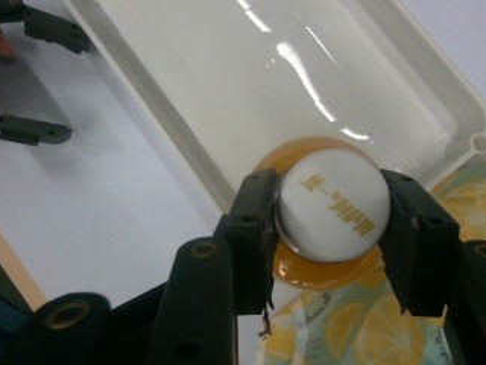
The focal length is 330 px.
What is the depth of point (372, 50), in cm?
28.6
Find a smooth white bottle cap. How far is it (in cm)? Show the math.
Pixel: (333, 203)
Edge pixels: (333, 148), (333, 262)
Span in pixels = 262 - 148 = 114 px
True span ≈ 3.2 cm
Depth = focal length × true span / span in pixels = 330 × 3.2 / 114 = 9.3 cm
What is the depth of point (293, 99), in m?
0.278
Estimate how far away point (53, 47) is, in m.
0.280
